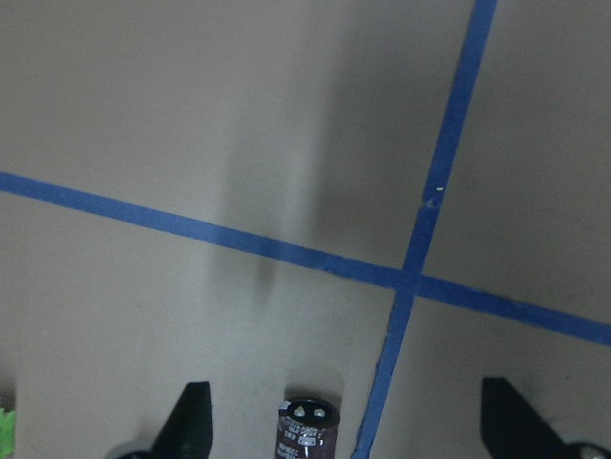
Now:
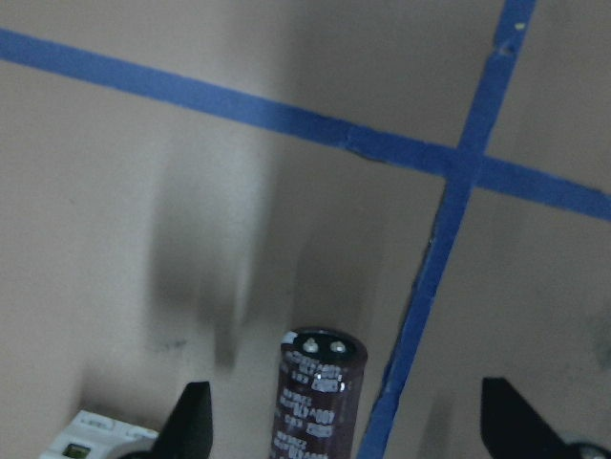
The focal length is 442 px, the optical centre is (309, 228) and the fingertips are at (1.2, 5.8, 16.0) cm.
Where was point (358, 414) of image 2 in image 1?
out of view
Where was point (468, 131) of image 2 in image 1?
[409, 258]
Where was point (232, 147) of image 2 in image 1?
[246, 270]
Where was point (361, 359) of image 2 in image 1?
[335, 421]
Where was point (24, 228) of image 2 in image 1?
[105, 324]
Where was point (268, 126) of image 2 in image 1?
[271, 256]
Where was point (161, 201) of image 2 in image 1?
[198, 306]
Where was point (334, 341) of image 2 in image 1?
[317, 408]
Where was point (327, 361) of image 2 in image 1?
[309, 424]
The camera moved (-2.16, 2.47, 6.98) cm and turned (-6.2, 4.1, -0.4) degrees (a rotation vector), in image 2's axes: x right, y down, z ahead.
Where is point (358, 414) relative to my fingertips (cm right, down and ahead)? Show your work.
Same point in image 1: out of view, so can't triangulate
Depth ≈ 17.7 cm
Right of the camera = (x − centre x) × depth / focal length = (358 − 309) × 17.7 / 442 = 2.0 cm
Down from the camera = (y − centre y) × depth / focal length = (414 − 228) × 17.7 / 442 = 7.4 cm
Offset = (right, down, depth) − fingertips = (2.0, 7.4, 17.7) − (1.2, 5.8, 16.0) = (0.8, 1.6, 1.7) cm
Would the fingertips close on that exact spot? maybe
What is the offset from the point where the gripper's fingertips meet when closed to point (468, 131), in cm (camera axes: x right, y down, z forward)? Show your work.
Same point in image 1: (409, 258)
Lens distortion: small
Corrected for the turn = (409, 258) rotated by (6.2, -4.1, 0.4) degrees = (376, 211)
Disparity in x = 376 − 468 = -92 px
Pixels from centre = 376 − 309 = 67 px
Depth = (focal length × move right − pixels from centre × move ahead) / disparity = (442 × (-2.16) − 67 × 6.98) / (-92) = (-954.72 − 467.66) / (-92) = -1422.38 / (-92) = 15.5 cm
Right of the camera = (x − centre x) × depth / focal length = (468 − 309) × 15.5 / 442 = 5.6 cm
Down from the camera = (y − centre y) × depth / focal length = (131 − 228) × 15.5 / 442 = -3.4 cm
Offset = (right, down, depth) − fingertips = (5.6, -3.4, 15.5) − (1.2, 5.8, 16.0) = (4.4, -9.2, -0.5) cm
Would the fingertips close on that exact spot? no
